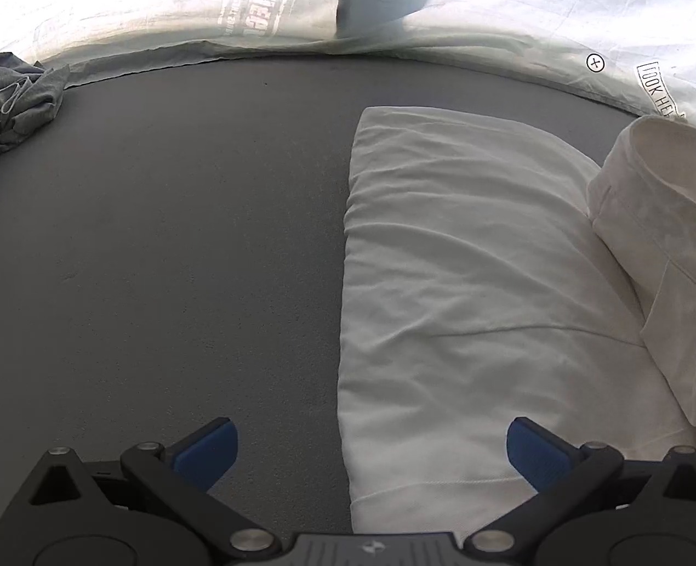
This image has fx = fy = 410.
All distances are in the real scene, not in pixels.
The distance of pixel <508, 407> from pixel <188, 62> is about 51 cm.
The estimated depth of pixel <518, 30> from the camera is 41 cm.
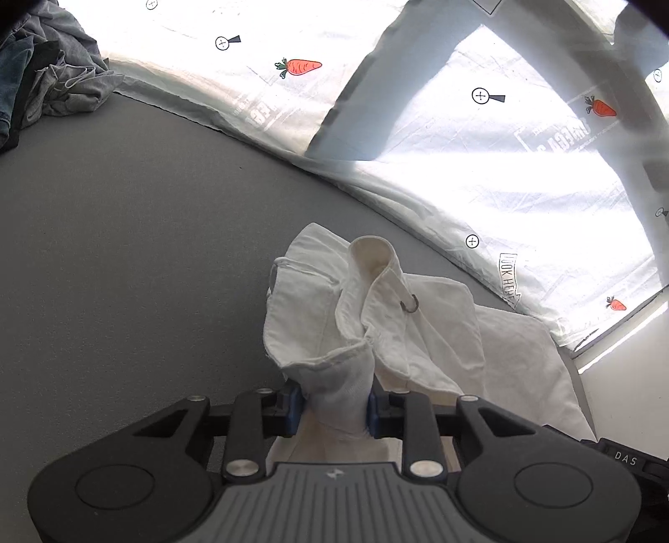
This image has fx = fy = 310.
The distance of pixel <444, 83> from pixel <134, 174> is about 42 cm.
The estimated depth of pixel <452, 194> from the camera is 49 cm.
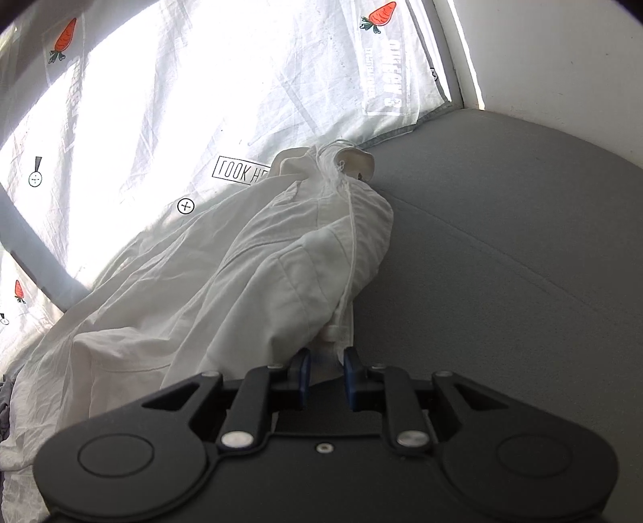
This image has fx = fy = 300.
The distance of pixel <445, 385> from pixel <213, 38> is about 46 cm.
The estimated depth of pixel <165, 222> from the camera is 44 cm.
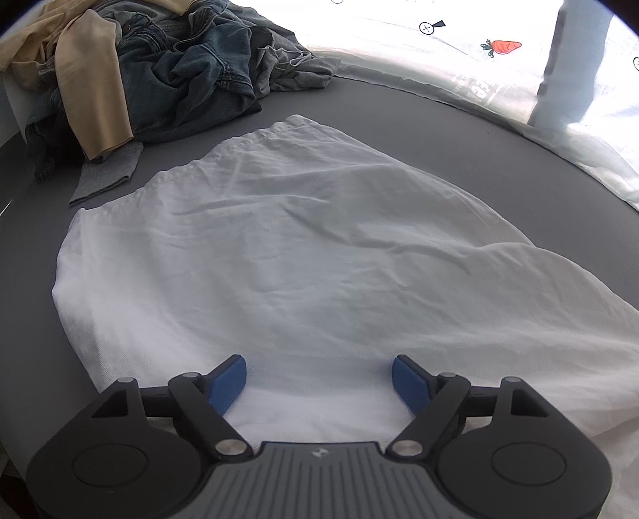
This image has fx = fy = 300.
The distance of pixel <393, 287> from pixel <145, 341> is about 16 cm.
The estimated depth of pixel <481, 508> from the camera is 4 cm.
